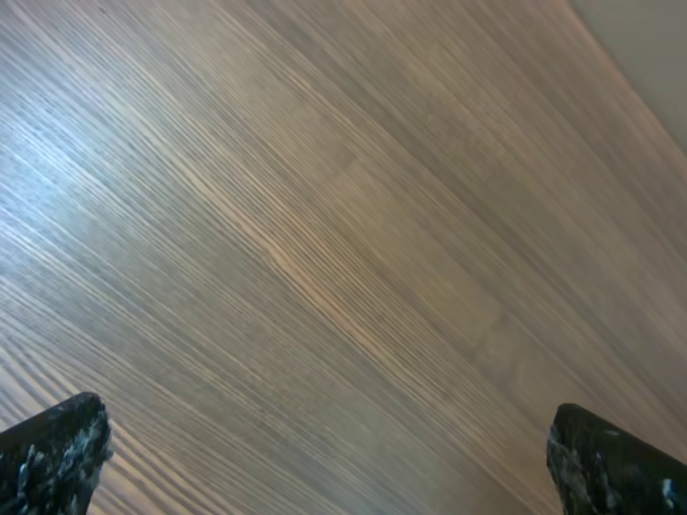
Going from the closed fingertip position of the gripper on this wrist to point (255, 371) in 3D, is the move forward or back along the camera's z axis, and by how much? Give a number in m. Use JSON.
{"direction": "forward", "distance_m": 0.185}

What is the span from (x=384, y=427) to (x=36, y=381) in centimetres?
20.6

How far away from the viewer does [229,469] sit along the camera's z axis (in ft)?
0.876

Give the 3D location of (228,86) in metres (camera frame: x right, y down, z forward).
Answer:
(-0.074, -0.110, 0.296)

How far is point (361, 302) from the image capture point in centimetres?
31.3

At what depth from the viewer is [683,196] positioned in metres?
0.465

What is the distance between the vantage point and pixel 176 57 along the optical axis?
28.6 centimetres

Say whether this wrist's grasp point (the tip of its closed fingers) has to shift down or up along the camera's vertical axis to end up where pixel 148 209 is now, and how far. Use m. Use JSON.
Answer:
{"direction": "up", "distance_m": 0.062}

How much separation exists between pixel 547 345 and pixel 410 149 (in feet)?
0.625

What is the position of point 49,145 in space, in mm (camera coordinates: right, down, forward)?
(-163, -62, 252)

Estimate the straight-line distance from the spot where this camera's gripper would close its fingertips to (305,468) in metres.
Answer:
0.213

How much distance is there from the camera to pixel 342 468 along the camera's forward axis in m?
0.293

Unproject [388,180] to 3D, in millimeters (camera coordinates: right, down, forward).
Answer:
(32, -55, 334)

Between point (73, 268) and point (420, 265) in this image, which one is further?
point (420, 265)

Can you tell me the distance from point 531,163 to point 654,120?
0.177 meters

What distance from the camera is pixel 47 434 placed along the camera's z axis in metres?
0.074

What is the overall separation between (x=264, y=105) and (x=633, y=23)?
35.2 centimetres

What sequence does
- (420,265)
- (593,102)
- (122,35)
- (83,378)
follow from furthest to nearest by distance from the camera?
(593,102)
(420,265)
(122,35)
(83,378)

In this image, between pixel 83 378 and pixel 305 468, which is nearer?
pixel 83 378

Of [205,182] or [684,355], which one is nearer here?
[205,182]

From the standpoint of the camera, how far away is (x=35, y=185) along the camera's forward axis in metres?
0.246

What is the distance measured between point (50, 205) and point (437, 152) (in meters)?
0.259

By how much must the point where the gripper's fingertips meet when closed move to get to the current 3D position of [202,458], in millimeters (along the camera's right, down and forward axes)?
(-78, 81, 167)

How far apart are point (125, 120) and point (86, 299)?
10.6 centimetres

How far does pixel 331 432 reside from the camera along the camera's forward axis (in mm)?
293

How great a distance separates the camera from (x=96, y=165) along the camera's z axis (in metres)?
0.260

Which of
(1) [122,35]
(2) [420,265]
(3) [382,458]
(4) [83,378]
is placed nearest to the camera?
(4) [83,378]
